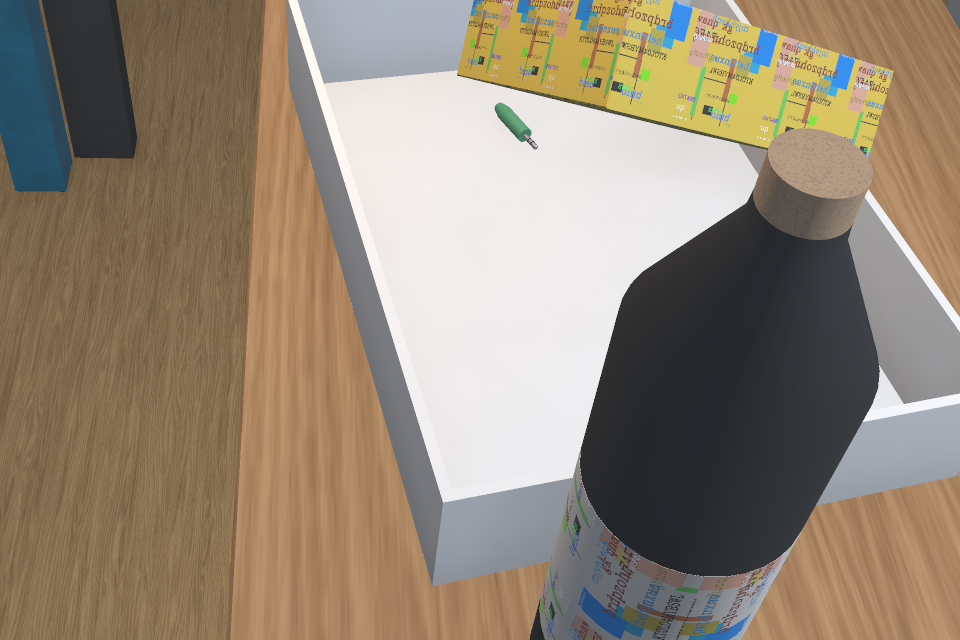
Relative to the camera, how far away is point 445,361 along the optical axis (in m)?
0.675

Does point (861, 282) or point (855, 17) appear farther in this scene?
point (855, 17)

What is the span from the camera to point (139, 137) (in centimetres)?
217.7

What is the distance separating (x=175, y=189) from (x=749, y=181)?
1484 millimetres

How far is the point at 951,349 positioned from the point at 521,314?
0.782 feet

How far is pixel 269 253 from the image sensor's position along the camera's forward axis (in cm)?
72.2

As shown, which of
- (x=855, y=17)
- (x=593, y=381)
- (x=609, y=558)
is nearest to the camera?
(x=609, y=558)

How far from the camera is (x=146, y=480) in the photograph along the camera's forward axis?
169.6 centimetres

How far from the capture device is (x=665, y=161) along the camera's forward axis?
2.657 feet

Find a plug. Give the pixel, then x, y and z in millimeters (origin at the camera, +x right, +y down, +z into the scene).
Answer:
(514, 124), at (23, -133, 806)

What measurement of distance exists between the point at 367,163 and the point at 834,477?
0.356 m

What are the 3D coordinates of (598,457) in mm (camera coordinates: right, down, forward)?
(42, 49, 422)

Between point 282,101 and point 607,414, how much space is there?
48.4cm

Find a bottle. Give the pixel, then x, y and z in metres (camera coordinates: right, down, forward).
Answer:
(719, 411), at (0.073, 0.028, 0.364)

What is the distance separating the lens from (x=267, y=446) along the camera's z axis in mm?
629

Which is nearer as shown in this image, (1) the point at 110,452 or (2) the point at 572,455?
(2) the point at 572,455

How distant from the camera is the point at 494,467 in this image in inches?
24.80

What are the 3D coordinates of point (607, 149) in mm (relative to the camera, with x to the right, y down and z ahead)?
(87, -116, 813)

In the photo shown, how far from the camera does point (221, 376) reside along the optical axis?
183.2 cm
